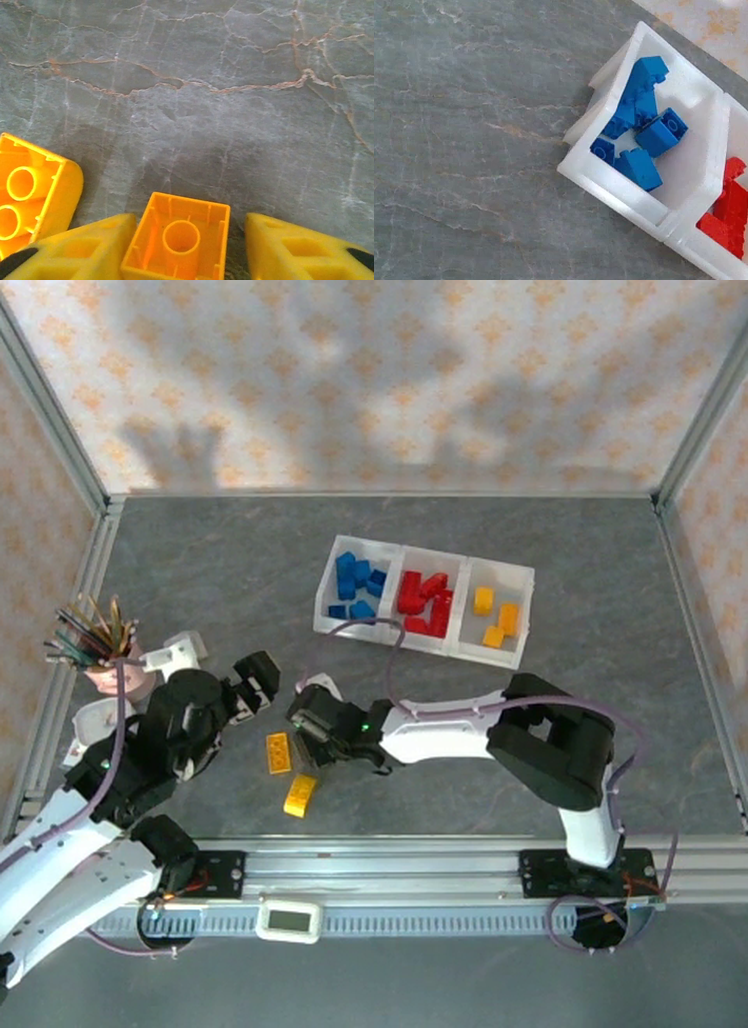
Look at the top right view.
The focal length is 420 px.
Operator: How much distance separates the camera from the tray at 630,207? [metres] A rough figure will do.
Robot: The depth is 0.36 m.
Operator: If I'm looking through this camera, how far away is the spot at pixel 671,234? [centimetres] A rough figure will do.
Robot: Estimated at 36 cm.
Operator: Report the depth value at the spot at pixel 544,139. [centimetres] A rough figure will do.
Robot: 39 cm.
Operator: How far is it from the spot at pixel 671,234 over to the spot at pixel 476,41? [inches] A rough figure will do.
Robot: About 10 in apart.
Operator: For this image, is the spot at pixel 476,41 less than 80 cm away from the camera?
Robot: yes
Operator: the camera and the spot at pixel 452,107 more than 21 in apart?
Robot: no
